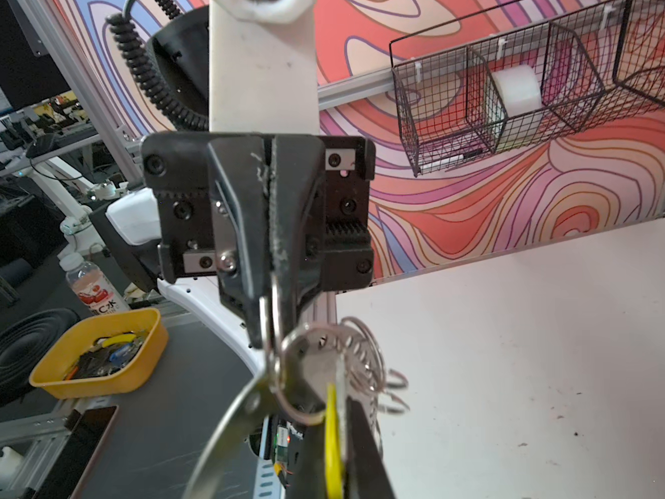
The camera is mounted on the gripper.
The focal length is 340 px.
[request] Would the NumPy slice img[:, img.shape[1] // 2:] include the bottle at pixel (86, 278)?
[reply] no
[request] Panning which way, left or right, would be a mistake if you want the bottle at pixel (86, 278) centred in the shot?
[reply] right
